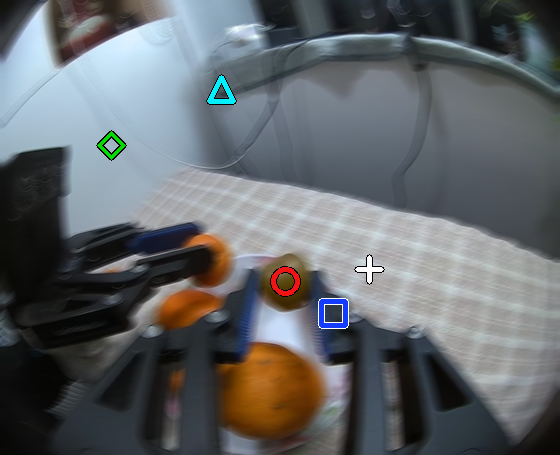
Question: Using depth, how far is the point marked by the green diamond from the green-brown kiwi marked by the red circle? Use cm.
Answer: 46cm

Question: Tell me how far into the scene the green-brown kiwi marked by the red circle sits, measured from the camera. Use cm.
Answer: 11cm

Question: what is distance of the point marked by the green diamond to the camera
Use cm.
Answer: 33cm

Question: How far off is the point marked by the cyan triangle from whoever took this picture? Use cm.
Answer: 42cm

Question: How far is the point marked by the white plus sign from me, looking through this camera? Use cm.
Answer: 19cm

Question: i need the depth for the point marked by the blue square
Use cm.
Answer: 8cm

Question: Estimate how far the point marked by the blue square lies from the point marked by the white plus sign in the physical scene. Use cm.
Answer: 13cm

